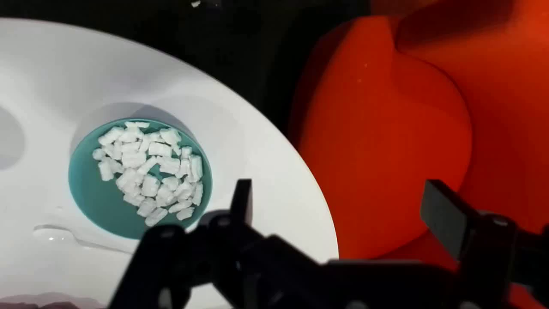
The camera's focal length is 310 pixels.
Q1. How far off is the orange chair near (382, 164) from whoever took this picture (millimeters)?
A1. Relative to the camera, the orange chair near (382, 164) sits at a depth of 878 mm.

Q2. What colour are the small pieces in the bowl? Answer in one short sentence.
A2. The small pieces are white.

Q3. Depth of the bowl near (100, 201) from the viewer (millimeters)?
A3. Along the camera's viewing axis, the bowl near (100, 201) is 427 mm out.

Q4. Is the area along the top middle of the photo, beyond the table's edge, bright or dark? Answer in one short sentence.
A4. That area is very dark.

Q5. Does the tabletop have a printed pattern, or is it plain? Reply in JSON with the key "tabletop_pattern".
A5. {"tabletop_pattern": "plain"}

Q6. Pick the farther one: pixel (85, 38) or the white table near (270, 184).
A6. Checking pixel (85, 38) against the white table near (270, 184), the farther from the camera turns out to be the white table near (270, 184).

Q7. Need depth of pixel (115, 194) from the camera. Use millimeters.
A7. Along the camera's viewing axis, pixel (115, 194) is 448 mm out.

